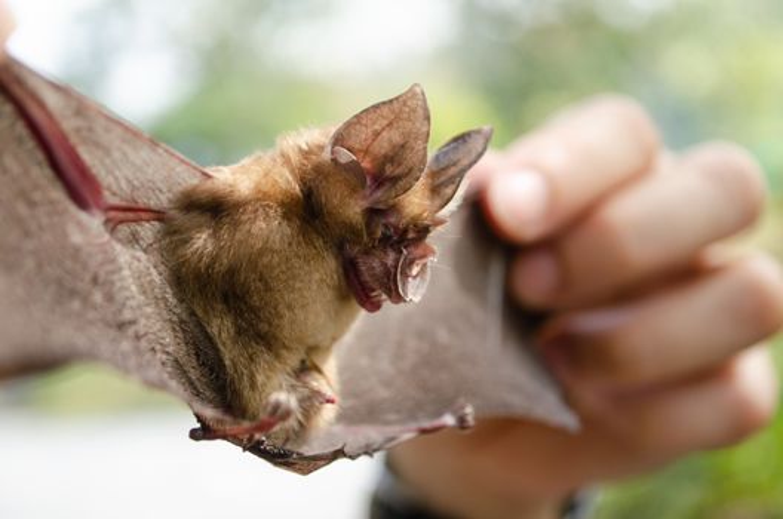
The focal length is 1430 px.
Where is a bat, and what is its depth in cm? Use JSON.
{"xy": [312, 252], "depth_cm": 22.4}
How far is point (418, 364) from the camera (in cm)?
33.6
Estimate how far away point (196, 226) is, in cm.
22.7
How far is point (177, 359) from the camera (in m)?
0.22
